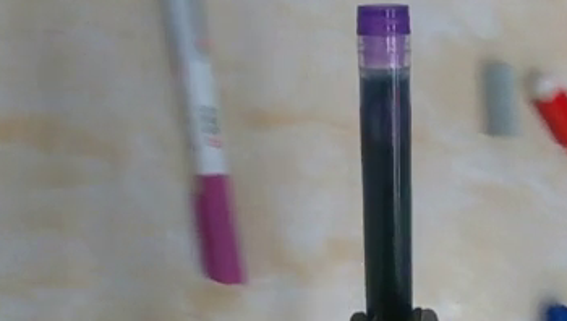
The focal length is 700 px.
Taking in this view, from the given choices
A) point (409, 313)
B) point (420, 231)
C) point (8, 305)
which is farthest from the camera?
point (420, 231)

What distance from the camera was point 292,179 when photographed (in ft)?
0.919

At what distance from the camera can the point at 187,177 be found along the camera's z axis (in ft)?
0.896

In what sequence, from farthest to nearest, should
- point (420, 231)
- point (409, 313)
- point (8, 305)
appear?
point (420, 231) > point (8, 305) > point (409, 313)

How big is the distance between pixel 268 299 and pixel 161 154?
6.8 cm

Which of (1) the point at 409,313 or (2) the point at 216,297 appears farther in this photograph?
(2) the point at 216,297

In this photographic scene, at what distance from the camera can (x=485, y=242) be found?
293 millimetres

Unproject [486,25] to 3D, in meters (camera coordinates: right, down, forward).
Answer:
(0.087, -0.058, 0.298)

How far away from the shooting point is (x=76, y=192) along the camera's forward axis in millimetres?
267

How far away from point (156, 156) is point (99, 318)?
0.063 m

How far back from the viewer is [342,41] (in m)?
0.287

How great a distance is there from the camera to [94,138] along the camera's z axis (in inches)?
10.60

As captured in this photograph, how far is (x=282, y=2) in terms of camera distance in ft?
0.930

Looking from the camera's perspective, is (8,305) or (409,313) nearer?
(409,313)

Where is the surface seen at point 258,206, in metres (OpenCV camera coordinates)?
(-0.009, 0.018, 0.277)

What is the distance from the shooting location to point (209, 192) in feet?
0.871

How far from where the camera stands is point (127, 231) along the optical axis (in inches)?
10.58

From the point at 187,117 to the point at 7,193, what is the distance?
0.068m

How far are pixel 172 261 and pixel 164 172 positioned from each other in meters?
0.033

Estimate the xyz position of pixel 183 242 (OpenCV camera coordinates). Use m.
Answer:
(-0.037, 0.031, 0.271)

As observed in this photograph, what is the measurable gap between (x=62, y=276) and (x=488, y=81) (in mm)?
185

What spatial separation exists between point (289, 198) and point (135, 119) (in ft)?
0.209
